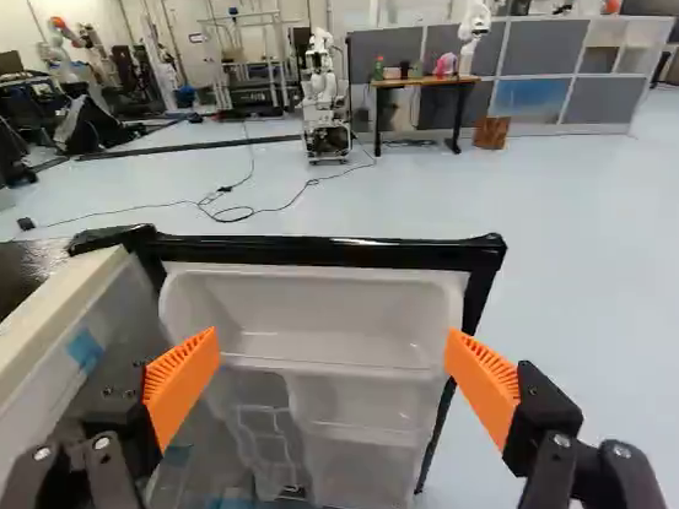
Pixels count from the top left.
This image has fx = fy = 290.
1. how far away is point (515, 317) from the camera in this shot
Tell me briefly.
Estimated at 1.299 metres.
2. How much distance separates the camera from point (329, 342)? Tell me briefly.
0.428 metres, roughly.
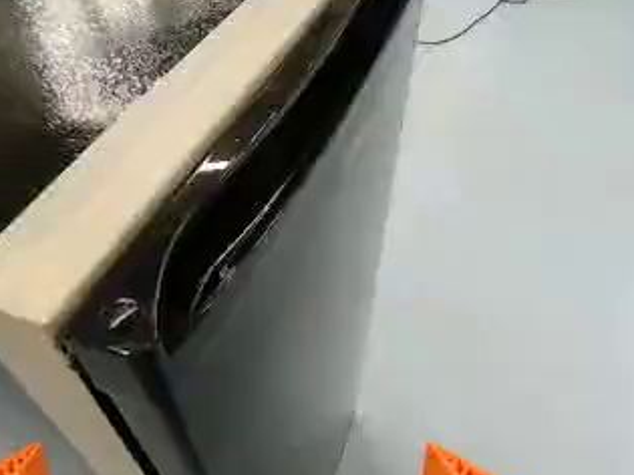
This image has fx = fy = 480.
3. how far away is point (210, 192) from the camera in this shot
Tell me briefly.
Estimated at 0.201 metres.
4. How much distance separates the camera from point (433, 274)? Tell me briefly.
1.285 metres, roughly.
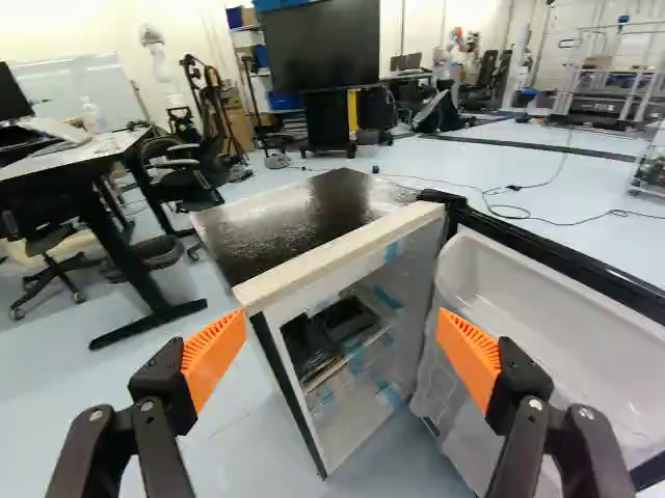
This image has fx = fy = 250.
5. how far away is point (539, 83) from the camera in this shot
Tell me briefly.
Estimated at 5.260 metres.
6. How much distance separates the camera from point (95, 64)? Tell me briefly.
2.894 metres, roughly.
